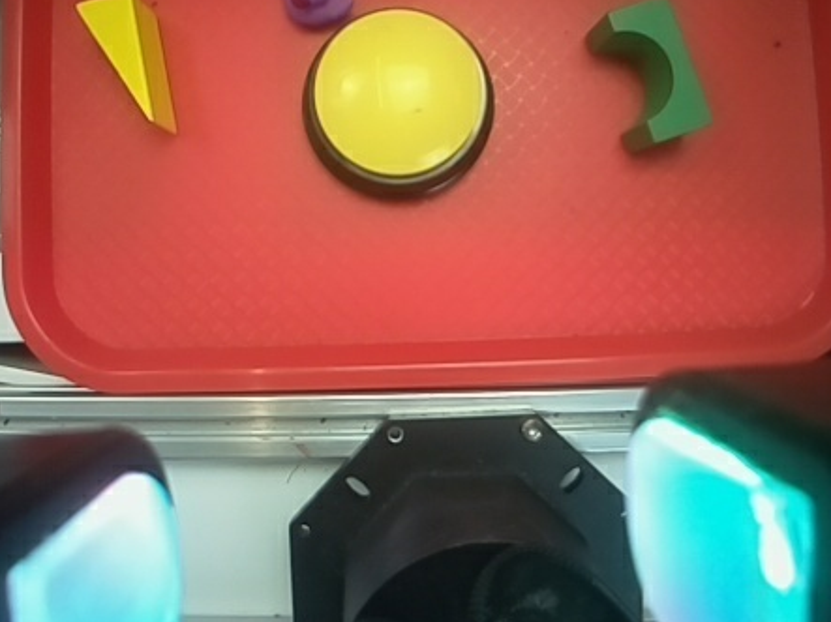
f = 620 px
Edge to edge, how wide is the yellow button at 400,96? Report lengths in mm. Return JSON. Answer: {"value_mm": 82}
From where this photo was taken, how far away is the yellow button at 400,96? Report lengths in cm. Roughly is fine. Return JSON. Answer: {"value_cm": 26}
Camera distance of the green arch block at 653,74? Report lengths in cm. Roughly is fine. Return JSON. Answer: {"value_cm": 28}
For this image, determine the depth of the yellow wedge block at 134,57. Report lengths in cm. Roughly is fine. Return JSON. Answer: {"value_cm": 26}
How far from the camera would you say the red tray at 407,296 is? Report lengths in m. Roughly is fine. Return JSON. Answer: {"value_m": 0.29}
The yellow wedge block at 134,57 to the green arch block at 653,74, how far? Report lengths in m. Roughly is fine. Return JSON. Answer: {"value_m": 0.23}
